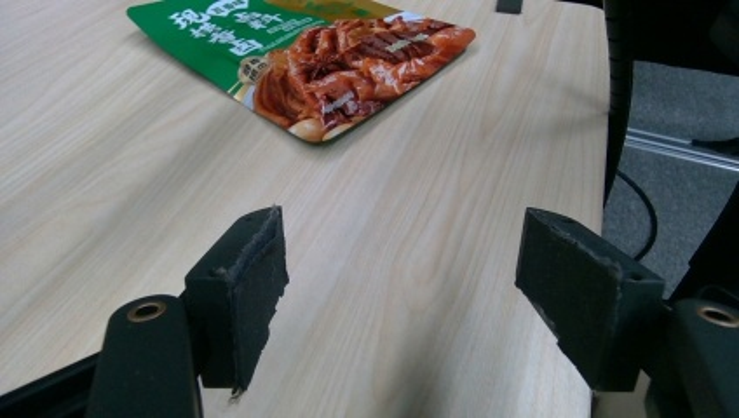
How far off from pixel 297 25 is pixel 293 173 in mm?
146

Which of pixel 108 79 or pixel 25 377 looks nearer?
pixel 25 377

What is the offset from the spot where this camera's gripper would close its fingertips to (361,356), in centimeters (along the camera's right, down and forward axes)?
(-1.3, 4.9, 3.2)

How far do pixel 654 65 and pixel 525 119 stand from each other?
60.32 inches

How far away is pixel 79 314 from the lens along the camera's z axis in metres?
0.159

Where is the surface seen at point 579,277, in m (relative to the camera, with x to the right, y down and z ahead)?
(0.043, 0.014, 0.078)

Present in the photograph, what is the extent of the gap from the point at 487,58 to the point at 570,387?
0.221 m

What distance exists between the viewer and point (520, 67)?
26.4 centimetres

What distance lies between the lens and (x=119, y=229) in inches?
7.33

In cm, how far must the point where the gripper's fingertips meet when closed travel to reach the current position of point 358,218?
7.5

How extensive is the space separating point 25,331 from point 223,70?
0.183 metres

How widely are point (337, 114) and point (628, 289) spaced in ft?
0.610

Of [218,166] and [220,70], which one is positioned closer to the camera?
[218,166]

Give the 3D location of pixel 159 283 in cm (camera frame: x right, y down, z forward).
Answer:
(-9.4, 3.3, 16.8)

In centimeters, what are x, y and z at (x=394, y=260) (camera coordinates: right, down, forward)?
(1.1, 2.3, 17.1)

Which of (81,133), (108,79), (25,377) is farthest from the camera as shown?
(108,79)

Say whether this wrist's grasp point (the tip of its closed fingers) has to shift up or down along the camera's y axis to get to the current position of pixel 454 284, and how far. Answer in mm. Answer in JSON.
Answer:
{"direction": "down", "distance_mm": 25}

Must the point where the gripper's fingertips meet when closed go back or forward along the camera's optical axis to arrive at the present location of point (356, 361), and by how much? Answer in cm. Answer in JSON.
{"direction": "forward", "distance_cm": 3.1}

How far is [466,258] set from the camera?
171 mm

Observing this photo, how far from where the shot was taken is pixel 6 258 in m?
0.178

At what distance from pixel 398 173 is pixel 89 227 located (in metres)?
0.159

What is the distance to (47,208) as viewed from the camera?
19.6cm

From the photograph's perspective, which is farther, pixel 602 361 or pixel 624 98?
pixel 624 98

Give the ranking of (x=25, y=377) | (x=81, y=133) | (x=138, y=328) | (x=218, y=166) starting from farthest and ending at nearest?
1. (x=81, y=133)
2. (x=218, y=166)
3. (x=25, y=377)
4. (x=138, y=328)

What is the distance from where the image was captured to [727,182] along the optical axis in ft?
3.321

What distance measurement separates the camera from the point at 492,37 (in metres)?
0.290

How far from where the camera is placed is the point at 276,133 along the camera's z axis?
22.8 cm
